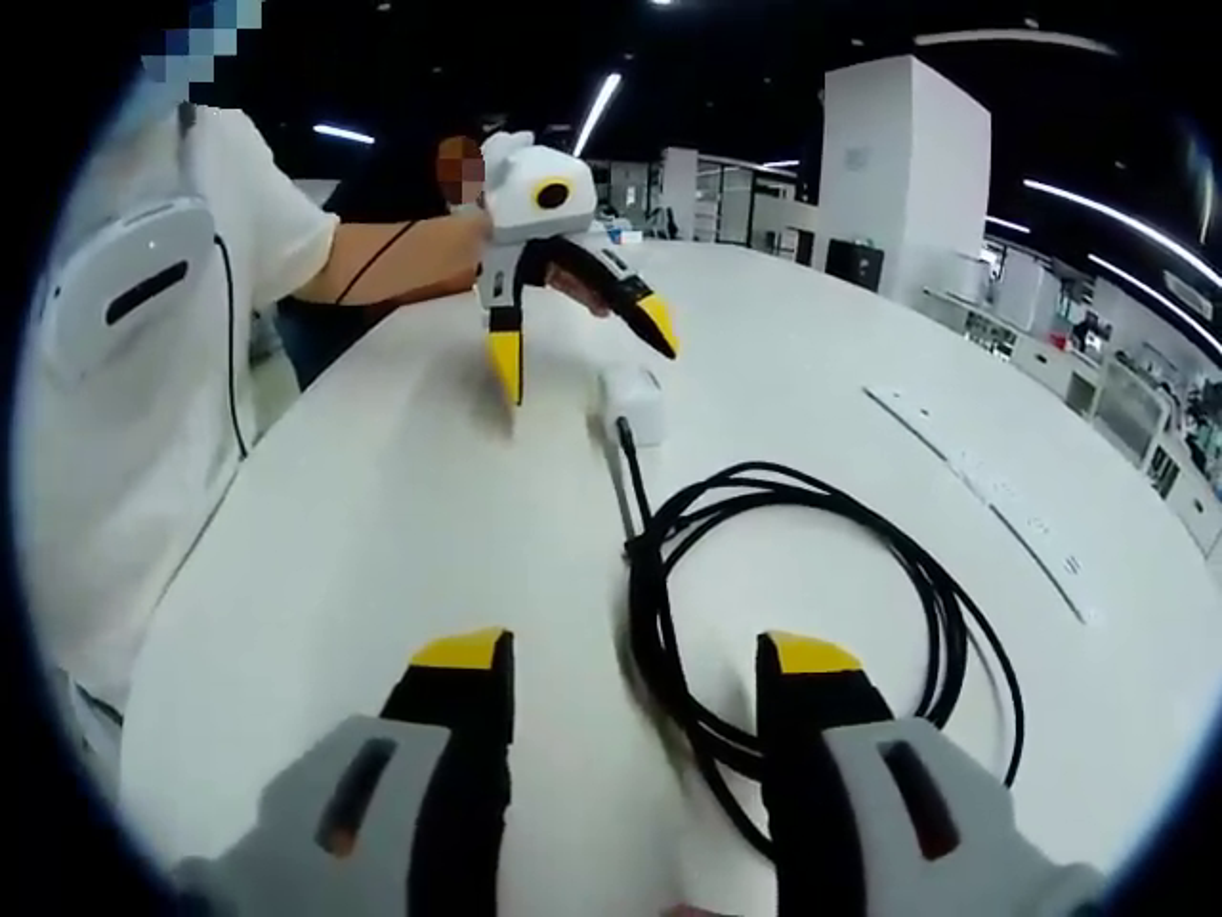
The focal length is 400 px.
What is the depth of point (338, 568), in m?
0.157
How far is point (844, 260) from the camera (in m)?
2.252
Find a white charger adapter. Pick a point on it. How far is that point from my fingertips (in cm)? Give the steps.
Where the fingertips would meet: at (667, 628), depth ≈ 12.8 cm
White charger adapter: at (631, 390), depth ≈ 23.3 cm
Ahead = object depth - fingertip depth = 23.3 - 12.8 = 10.5 cm
Right of the fingertips ≈ -1.3 cm
Down from the fingertips ≈ -9.9 cm
Total distance = √(ahead² + right² + down²) = √(10.5² + (-1.3)² + (-9.9)²) = 14.5 cm
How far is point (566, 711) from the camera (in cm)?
11.7
